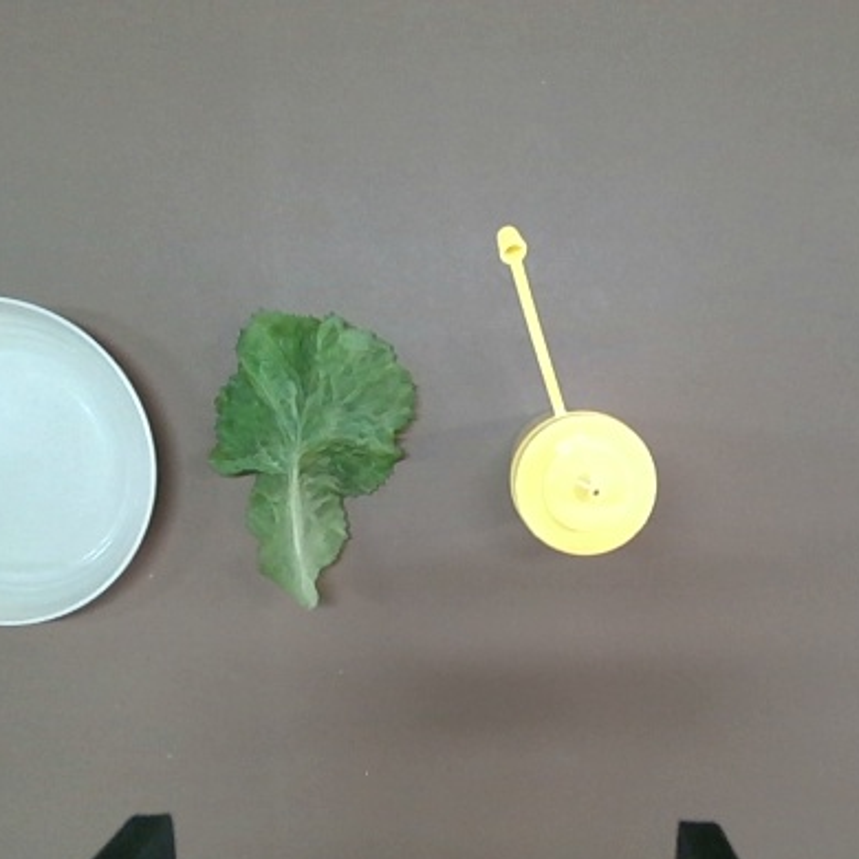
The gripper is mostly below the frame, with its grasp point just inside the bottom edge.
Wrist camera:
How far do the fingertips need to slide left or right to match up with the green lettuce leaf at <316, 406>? left by 9.0 centimeters
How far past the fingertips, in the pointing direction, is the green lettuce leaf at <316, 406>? 36.1 centimeters
